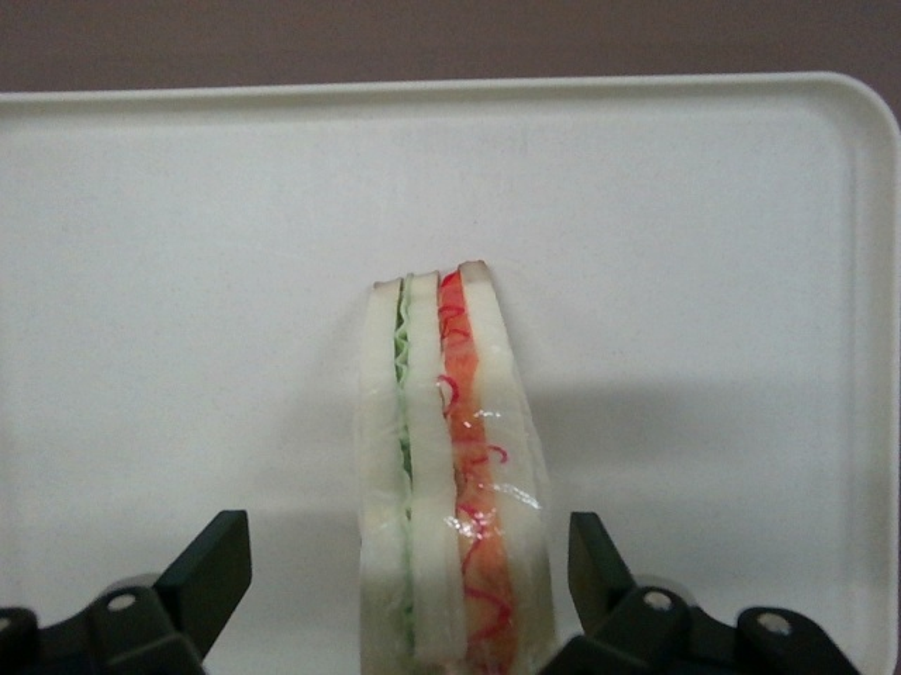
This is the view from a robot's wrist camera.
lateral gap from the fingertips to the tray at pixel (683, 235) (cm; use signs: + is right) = 10.6
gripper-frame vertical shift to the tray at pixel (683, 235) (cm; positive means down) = -8.6
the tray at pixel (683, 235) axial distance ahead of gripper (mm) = 73
